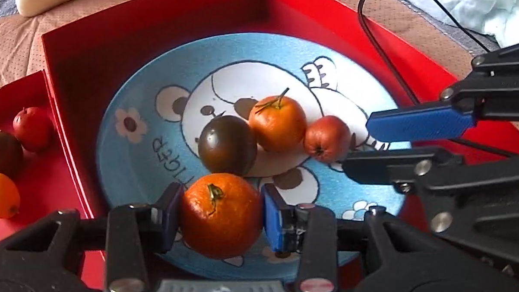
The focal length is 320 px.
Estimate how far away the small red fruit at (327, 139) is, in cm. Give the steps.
Actual span ≈ 3.0 cm
Opposite edges: (317, 159), (338, 118)
Apparent span = sqrt((338 - 317)^2 + (159 - 118)^2) = 46 px
Distance from the camera = focal length * actual span / apparent span = 320 * 3.0 / 46 = 20.9 cm
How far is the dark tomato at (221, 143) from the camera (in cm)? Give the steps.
Actual span ≈ 3.6 cm
Opposite edges: (197, 141), (257, 148)
Apparent span = sqrt((257 - 197)^2 + (148 - 141)^2) = 60 px
Distance from the camera = focal length * actual span / apparent span = 320 * 3.6 / 60 = 19.2 cm
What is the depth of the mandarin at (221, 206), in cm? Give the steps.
Actual span ≈ 3.8 cm
Opposite edges: (221, 172), (221, 259)
Apparent span = 259 - 172 = 87 px
Distance from the camera = focal length * actual span / apparent span = 320 * 3.8 / 87 = 14.0 cm
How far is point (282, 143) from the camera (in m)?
0.202
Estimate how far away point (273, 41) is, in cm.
26.7
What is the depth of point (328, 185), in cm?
19.8
